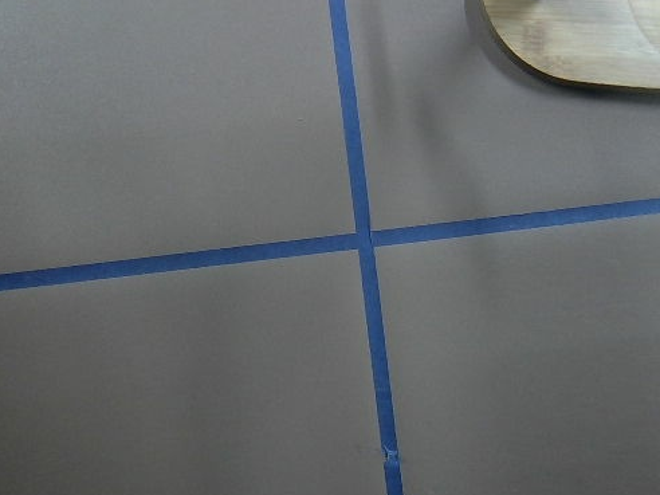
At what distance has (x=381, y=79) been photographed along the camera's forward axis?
0.39 m

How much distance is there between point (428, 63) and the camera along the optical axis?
1.267 feet

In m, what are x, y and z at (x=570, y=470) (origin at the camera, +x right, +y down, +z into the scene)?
(0.150, 0.139, 0.379)

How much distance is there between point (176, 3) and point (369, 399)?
26.8cm

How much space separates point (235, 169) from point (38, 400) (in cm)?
18.0

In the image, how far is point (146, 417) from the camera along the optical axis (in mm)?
377

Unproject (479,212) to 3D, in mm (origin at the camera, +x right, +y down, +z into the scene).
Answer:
(93, -22, 384)

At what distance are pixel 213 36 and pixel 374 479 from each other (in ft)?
0.94

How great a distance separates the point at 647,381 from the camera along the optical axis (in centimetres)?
38.2

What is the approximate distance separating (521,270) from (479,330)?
46mm

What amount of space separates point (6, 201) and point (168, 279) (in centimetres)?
10.6

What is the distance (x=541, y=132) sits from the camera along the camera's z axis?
38.6cm

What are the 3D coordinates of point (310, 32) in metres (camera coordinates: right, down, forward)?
(-0.012, -0.131, 0.386)

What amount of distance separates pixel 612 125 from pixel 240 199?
0.776ft

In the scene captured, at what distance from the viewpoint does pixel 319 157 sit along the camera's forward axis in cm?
38.4

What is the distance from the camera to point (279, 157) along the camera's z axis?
0.38 meters

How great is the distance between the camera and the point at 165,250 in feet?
1.25

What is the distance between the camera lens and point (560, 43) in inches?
14.93
